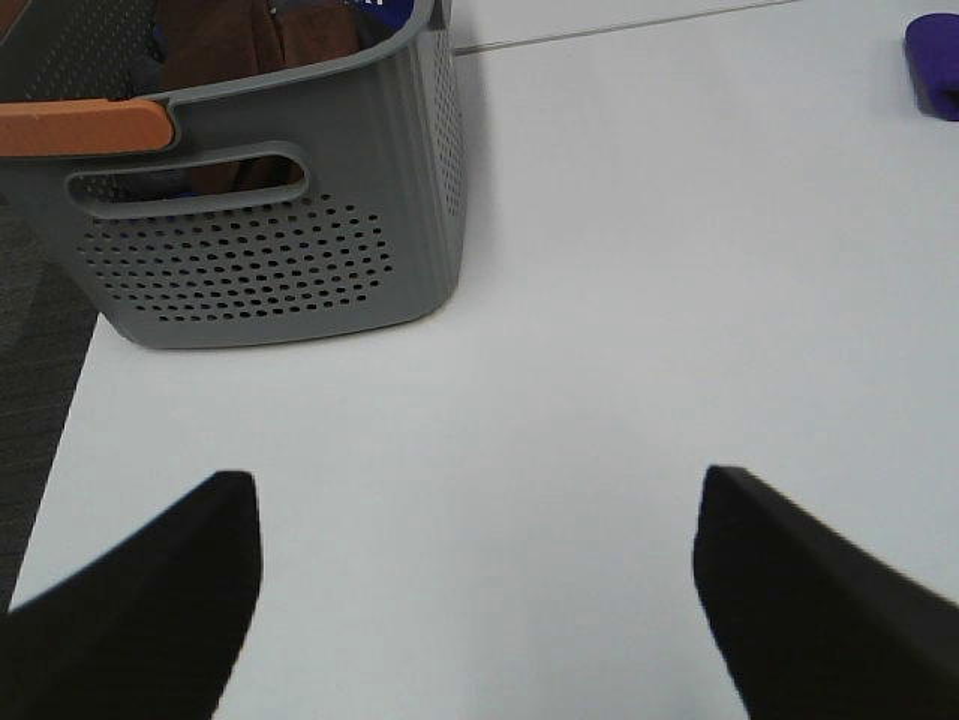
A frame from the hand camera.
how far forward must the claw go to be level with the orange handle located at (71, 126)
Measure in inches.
9.8 in from the fingertips.

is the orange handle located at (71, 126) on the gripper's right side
No.

